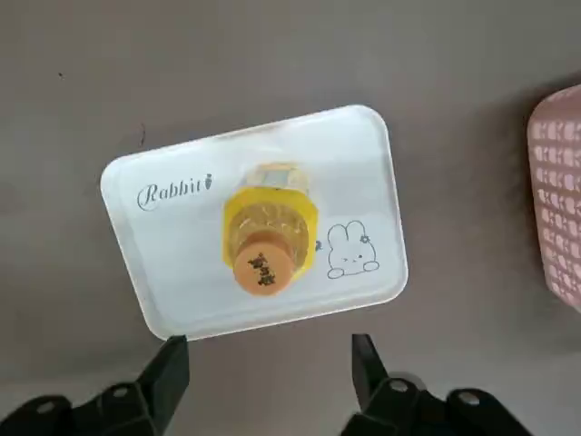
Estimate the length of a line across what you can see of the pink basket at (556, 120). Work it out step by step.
Actual span ≈ 20.9 cm
Opposite edges: (554, 94), (554, 292)
Span in pixels = 292 - 94 = 198 px
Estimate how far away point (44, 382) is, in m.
0.43
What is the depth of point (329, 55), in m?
0.35
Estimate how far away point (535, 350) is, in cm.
42.8
